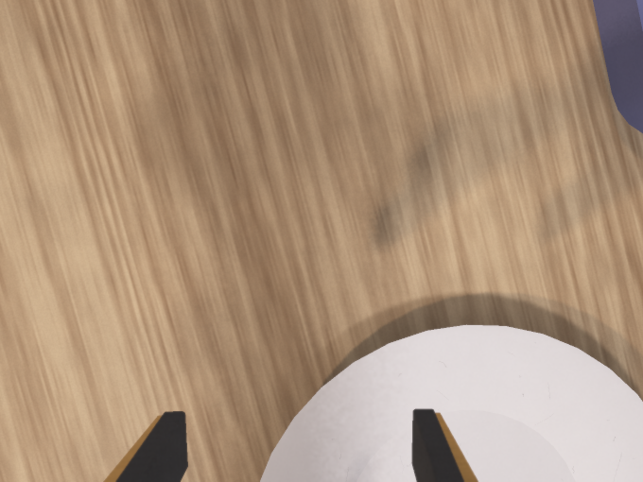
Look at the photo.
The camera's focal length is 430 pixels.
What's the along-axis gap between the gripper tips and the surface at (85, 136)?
8.7 cm

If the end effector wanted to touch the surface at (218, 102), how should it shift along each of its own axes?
left 4.4 cm; up 11.2 cm; forward 9.1 cm

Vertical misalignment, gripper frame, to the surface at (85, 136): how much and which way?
up 9.5 cm

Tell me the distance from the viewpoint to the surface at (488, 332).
19.6 cm

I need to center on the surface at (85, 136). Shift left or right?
left

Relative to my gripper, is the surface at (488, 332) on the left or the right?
right

